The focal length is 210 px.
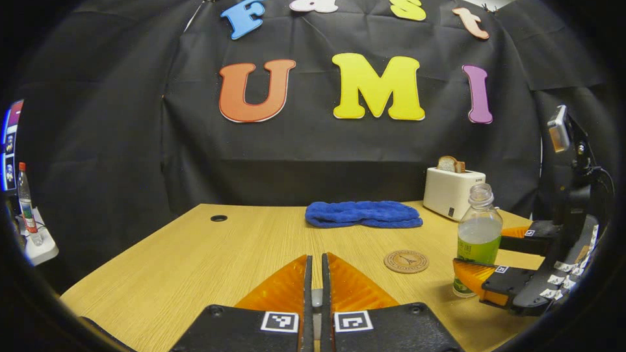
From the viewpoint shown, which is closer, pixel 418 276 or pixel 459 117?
pixel 418 276

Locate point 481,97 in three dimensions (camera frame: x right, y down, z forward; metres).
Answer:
(0.689, -0.358, 0.581)

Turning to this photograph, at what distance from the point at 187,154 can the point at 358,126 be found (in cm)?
65.1

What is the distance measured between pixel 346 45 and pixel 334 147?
0.467 m

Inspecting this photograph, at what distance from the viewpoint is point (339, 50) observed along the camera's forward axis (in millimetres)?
649

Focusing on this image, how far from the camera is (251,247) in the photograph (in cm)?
41.2

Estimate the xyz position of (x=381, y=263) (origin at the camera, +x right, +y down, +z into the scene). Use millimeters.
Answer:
(130, 189, 347)

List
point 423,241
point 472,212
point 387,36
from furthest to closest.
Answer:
point 387,36 → point 423,241 → point 472,212

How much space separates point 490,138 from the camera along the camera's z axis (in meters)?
0.601

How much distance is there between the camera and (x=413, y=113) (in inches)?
25.49

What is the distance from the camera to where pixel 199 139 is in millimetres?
684

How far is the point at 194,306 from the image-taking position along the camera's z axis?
7.78 inches

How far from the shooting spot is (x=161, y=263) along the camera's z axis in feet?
0.932

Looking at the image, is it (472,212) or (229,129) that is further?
(229,129)

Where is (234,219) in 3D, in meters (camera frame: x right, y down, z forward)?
(-0.234, 0.147, 0.576)

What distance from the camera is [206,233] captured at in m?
0.457

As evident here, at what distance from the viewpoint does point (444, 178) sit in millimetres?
531

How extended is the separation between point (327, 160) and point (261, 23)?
2.472 ft

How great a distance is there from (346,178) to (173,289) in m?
0.603

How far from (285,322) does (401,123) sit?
726mm

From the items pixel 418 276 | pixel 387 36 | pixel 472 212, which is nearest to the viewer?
pixel 472 212

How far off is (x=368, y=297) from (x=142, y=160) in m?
0.840

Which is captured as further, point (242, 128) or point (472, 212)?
point (242, 128)
